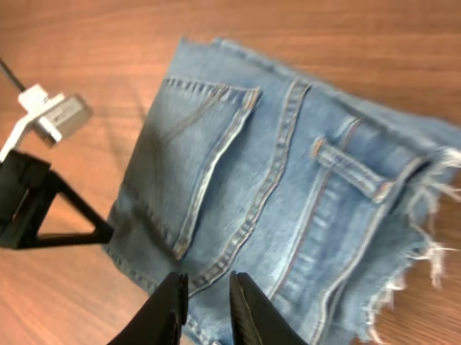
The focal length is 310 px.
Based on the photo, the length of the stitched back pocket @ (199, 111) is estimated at 14.2 cm.
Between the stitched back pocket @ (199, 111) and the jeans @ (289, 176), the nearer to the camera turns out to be the jeans.
